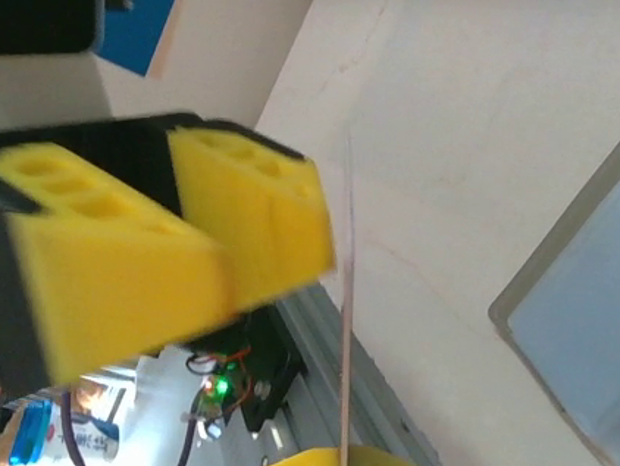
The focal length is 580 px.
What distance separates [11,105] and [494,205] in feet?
0.66

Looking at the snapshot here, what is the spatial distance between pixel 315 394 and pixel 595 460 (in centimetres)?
20.3

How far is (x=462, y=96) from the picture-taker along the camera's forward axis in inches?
12.89

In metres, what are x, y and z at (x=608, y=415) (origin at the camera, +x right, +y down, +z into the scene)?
(0.096, 0.059, 0.178)

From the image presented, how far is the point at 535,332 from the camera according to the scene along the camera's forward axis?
0.708 ft

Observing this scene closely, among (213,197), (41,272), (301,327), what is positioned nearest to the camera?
(41,272)

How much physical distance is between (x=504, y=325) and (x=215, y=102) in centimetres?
55.8

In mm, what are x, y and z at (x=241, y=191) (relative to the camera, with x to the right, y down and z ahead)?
(-17, -10, 145)

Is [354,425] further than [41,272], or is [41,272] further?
[354,425]

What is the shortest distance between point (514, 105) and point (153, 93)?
509 mm

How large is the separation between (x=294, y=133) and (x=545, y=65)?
31.2 centimetres

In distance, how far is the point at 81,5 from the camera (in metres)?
0.16

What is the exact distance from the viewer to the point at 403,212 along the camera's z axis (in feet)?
1.12

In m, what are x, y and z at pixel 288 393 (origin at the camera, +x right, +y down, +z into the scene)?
(-0.015, 0.111, 0.393)

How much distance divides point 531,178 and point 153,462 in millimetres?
507

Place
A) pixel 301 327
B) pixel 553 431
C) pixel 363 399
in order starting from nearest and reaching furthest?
1. pixel 553 431
2. pixel 363 399
3. pixel 301 327

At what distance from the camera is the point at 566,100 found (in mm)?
253

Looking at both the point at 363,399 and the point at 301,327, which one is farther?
the point at 301,327

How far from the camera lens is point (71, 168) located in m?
0.13

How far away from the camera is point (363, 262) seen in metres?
0.36

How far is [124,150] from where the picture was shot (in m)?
0.17

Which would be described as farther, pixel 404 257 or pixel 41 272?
pixel 404 257

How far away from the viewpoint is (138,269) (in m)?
0.10
